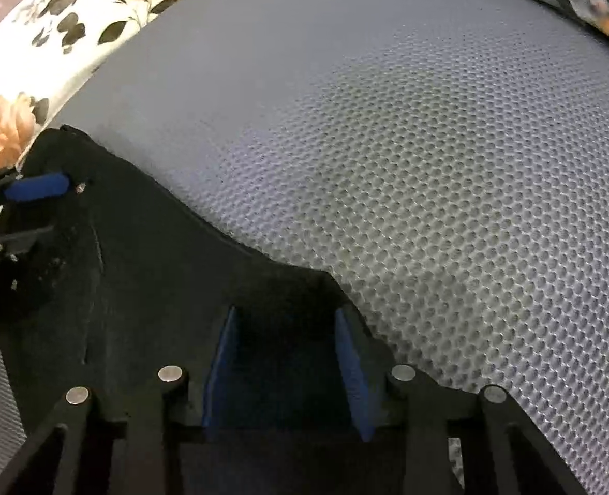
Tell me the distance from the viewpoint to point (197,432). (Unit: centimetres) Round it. 6
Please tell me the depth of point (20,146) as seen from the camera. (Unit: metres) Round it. 0.34
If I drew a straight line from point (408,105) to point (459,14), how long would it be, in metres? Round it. 0.11
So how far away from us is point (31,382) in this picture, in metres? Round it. 0.15
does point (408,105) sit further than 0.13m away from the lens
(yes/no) yes
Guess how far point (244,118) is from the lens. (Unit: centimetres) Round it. 19
